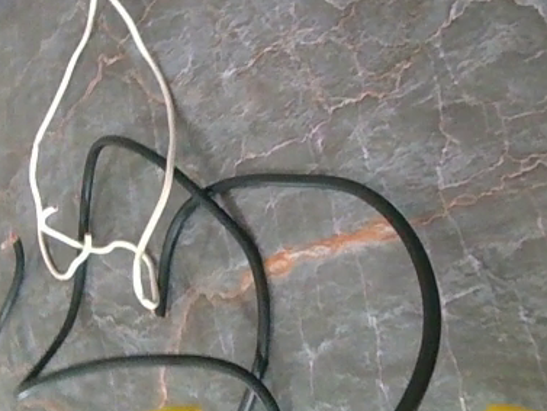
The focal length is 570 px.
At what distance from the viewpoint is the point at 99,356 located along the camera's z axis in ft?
0.670

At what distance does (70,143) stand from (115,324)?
0.072m

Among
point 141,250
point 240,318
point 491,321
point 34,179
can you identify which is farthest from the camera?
point 34,179

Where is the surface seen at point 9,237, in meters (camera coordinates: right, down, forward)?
(-0.111, 0.014, 0.254)

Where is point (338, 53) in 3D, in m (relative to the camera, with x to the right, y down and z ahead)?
(0.016, -0.037, 0.139)

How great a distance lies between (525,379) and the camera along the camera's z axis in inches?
4.10

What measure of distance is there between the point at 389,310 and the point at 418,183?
0.029 meters

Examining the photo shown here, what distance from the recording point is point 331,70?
140 mm

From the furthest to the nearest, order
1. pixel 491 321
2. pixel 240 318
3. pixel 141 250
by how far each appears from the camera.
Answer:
pixel 141 250
pixel 240 318
pixel 491 321

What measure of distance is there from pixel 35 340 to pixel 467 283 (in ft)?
0.607

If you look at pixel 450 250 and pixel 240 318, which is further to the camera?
pixel 240 318

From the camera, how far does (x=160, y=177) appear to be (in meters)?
0.184

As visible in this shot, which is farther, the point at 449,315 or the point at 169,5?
the point at 169,5

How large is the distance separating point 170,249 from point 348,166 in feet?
0.224

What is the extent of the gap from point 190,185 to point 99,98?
69 millimetres

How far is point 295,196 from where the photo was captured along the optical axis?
14.6 centimetres

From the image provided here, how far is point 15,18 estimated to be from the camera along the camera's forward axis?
0.258m

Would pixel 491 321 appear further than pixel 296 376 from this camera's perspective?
No

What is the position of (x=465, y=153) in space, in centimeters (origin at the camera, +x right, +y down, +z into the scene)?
(4.0, -1.1, 11.5)

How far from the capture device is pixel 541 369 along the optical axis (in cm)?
10.2

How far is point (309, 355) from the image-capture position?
0.141m

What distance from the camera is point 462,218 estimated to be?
0.376ft
